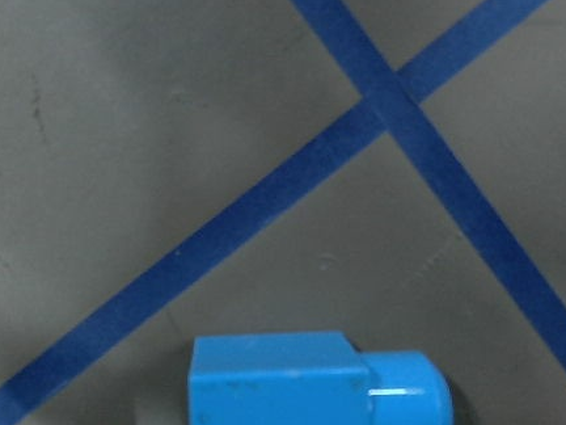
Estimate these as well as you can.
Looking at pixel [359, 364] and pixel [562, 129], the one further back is pixel [562, 129].
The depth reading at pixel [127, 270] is fifteen centimetres.
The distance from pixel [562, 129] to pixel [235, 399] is eleven centimetres.
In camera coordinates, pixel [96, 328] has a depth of fifteen centimetres.
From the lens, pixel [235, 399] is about twelve centimetres away.
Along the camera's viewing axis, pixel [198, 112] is fifteen centimetres out.
